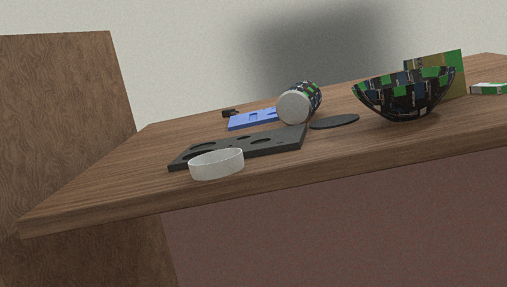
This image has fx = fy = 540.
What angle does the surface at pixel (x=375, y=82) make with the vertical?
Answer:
21°
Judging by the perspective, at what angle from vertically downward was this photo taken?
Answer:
78°
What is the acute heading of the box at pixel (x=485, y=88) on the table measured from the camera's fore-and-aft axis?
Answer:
20°
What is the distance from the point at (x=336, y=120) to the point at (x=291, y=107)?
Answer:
9 cm
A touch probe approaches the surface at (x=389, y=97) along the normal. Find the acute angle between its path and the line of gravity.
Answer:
61°
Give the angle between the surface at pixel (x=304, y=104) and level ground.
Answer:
89°
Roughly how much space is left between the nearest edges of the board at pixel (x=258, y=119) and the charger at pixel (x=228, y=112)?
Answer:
3 cm
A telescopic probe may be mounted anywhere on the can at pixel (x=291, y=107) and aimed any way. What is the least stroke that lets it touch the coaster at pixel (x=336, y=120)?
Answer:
1 cm
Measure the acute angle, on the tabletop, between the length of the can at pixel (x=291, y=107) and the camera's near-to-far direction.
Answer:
19°
